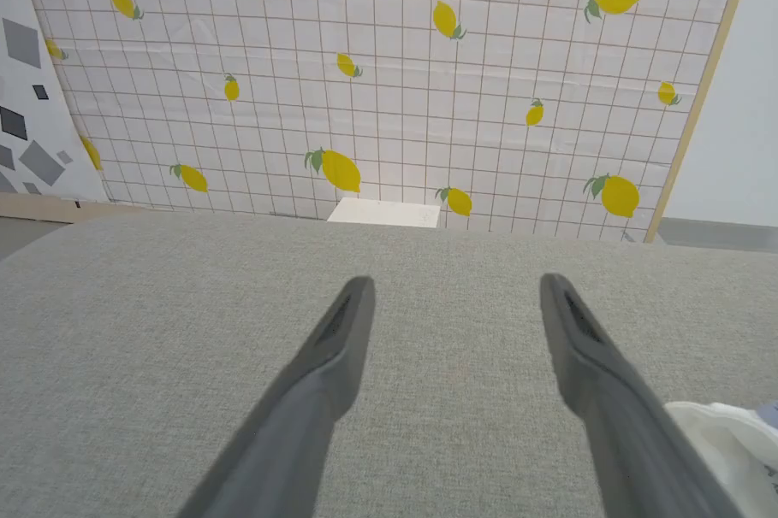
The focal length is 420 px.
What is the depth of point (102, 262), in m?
0.320
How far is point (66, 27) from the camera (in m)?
0.723
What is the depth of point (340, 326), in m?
0.092
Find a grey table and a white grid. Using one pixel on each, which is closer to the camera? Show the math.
Grey table: pixel (109, 350), depth ≈ 24.2 cm
White grid: pixel (408, 79), depth ≈ 73.2 cm
Compare the depths: 24.2 < 73.2
Closer: grey table
